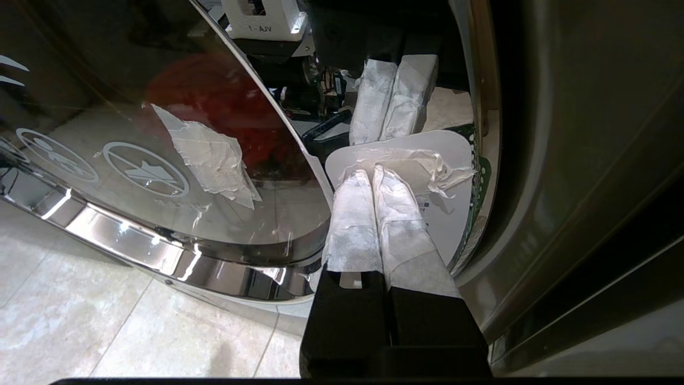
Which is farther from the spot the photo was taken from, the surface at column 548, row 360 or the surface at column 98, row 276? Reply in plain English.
Of the pair the surface at column 548, row 360 and the surface at column 98, row 276, the one farther out is the surface at column 98, row 276.
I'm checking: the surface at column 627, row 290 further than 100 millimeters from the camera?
Yes.
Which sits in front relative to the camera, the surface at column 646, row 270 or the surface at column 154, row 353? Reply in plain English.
In the depth comparison of the surface at column 646, row 270 and the surface at column 154, row 353, the closer one is the surface at column 646, row 270.
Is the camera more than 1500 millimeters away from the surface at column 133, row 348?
No.
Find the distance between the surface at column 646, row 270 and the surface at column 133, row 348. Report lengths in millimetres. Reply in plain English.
Between the surface at column 646, row 270 and the surface at column 133, row 348, the distance is 861 millimeters.
